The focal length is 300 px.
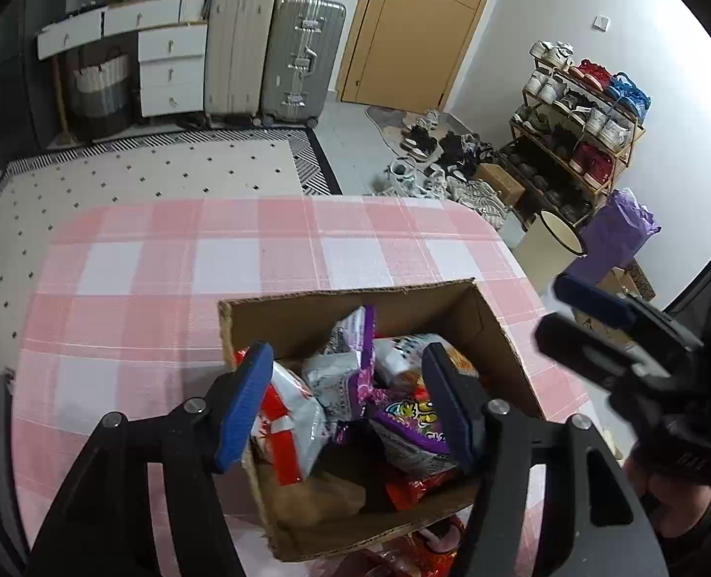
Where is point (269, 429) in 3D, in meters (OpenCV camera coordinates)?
(-0.048, 0.081, 0.153)

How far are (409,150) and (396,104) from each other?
852 millimetres

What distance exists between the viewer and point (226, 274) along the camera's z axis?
0.305 metres

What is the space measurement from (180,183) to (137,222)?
857 mm

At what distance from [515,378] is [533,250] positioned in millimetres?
1050

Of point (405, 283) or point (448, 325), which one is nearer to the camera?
point (448, 325)

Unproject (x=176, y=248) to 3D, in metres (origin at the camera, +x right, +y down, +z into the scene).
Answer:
(-0.209, -0.045, 0.306)

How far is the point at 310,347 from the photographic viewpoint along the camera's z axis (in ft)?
0.768

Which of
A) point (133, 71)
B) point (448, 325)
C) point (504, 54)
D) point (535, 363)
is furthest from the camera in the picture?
point (504, 54)

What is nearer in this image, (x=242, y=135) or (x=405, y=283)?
(x=405, y=283)

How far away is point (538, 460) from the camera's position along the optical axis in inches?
2.60

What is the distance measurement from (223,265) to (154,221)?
0.127 m

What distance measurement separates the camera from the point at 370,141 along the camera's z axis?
158.3 cm

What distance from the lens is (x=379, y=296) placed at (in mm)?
208

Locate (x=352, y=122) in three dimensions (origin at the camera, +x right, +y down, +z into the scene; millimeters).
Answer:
(-12, -1038, 1689)

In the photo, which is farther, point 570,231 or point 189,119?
point 189,119

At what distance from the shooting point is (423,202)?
0.476m

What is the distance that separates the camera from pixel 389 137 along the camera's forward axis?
5.511 feet

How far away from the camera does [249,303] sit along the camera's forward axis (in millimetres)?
174

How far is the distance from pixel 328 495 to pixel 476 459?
17.8 cm

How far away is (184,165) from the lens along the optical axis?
1059mm

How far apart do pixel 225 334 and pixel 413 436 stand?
126 mm

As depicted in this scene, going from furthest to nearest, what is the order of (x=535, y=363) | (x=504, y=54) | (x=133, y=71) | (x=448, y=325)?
(x=504, y=54), (x=133, y=71), (x=535, y=363), (x=448, y=325)
